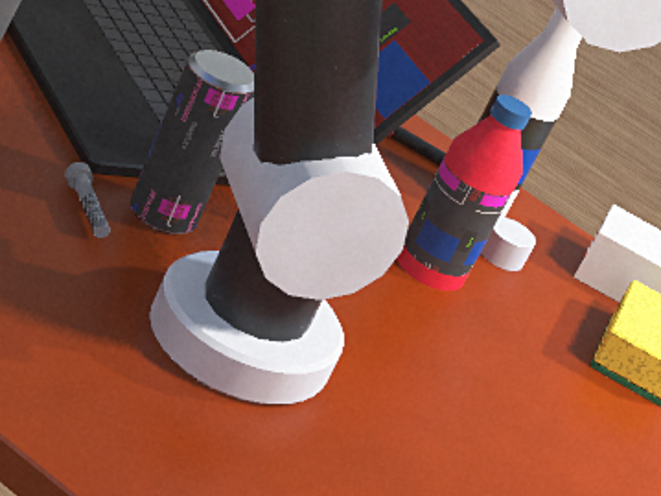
Q1. Distance, the can at [190, 142] to the sponge at [647, 343]?
1) 0.22 meters
2) 0.40 meters
A1. 2

Q2. What's the distance to the can at [190, 142] from the camera position?
1) 1.22 meters
2) 0.37 meters
3) 0.67 meters
A2. 1

Q3. Length of the straight line joining the box at [639, 260] and the point at [564, 34]?
1) 0.31 meters
2) 0.67 meters
3) 0.45 meters
4) 0.21 meters
A3. 4

Q4. Can you measure the point at [269, 141] to the point at [212, 271]?
1) 0.26 meters
2) 0.03 meters
3) 0.13 meters
4) 0.06 meters
A4. 3

Q5. Along the viewing direction, how far away is the sponge at [647, 343]?
1) 1.34 meters
2) 0.32 meters
3) 0.66 meters
A5. 1

Q6. what is distance of the box at [639, 260] to the camera
1) 1.45 meters
2) 0.97 meters
A6. 1

Q7. how far the point at [477, 216] from the point at [225, 205]
1) 0.20 meters
2) 0.10 meters
3) 0.38 meters
4) 0.05 meters
A7. 1

